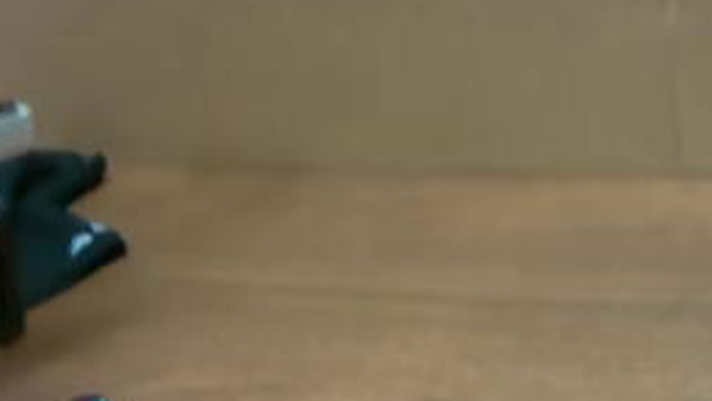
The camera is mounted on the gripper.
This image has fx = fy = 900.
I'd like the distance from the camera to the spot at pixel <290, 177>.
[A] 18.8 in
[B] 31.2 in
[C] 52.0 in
B
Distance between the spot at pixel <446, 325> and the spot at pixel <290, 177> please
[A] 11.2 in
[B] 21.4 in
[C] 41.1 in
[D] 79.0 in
A
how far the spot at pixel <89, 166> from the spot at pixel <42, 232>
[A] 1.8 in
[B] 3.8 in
B
